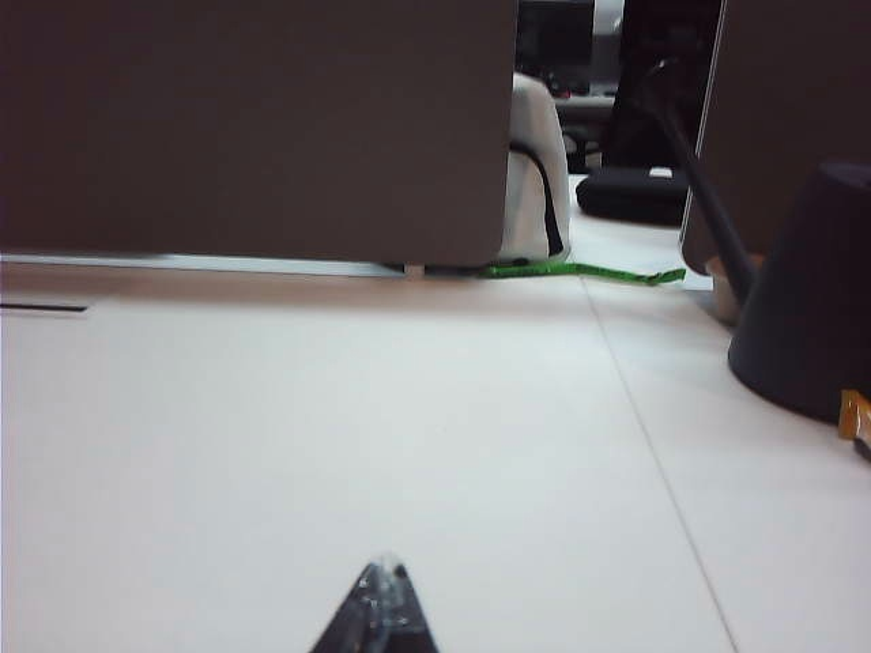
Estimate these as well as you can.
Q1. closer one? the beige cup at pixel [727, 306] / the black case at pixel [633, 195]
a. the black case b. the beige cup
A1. b

